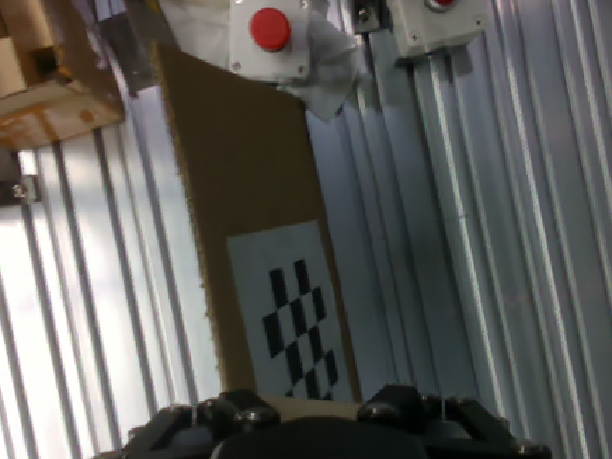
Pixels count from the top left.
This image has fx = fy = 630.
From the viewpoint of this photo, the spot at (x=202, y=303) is 63.6 centimeters away.
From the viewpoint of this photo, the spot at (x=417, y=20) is 56.0 centimeters away.
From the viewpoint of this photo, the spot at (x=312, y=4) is 62.8 centimeters away.
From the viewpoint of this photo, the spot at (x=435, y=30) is 56.2 centimeters away.
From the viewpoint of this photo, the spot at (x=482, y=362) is 65.1 centimeters away.
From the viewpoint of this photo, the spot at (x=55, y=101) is 48.7 centimeters away.
